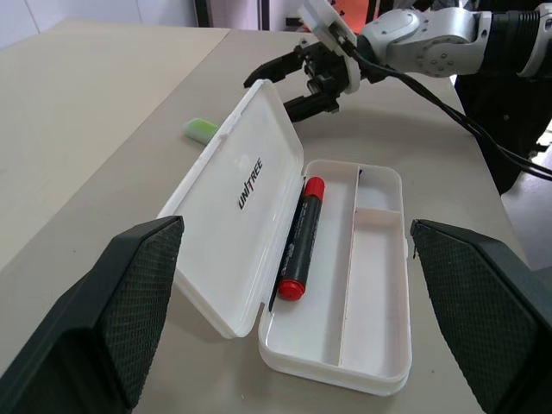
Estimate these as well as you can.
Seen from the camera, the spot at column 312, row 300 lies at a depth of 0.212 meters.
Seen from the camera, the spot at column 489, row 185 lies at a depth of 0.296 meters.
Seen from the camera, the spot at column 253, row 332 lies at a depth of 0.197 meters.
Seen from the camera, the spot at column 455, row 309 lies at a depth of 0.079 meters.
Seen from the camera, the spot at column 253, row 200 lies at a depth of 0.228 meters.
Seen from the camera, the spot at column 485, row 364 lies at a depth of 0.069 meters.
